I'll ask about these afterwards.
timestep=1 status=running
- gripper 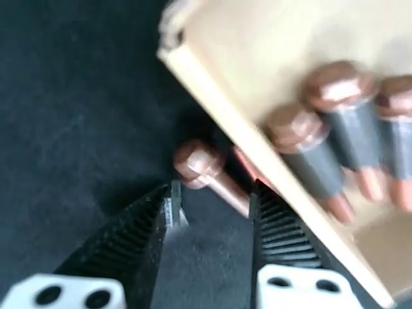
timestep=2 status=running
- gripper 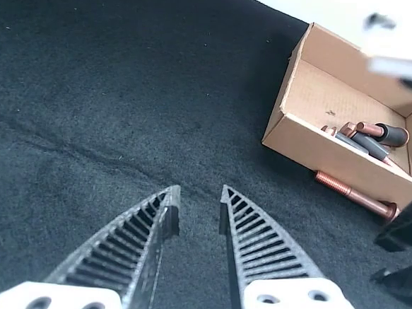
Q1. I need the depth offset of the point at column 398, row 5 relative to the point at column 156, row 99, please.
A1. It's 0.135 m farther away.

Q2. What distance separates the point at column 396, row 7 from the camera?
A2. Close to 0.371 m.

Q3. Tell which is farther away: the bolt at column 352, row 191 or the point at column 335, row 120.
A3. The point at column 335, row 120 sits farther back.

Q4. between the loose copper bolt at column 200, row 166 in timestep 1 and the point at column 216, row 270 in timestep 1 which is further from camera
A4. My answer is the point at column 216, row 270 in timestep 1.

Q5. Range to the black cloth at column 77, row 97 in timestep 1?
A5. The black cloth at column 77, row 97 in timestep 1 sits about 0.111 m away.

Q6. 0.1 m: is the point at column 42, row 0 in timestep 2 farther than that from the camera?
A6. Yep.

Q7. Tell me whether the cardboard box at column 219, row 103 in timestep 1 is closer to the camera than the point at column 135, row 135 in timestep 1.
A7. Yep.

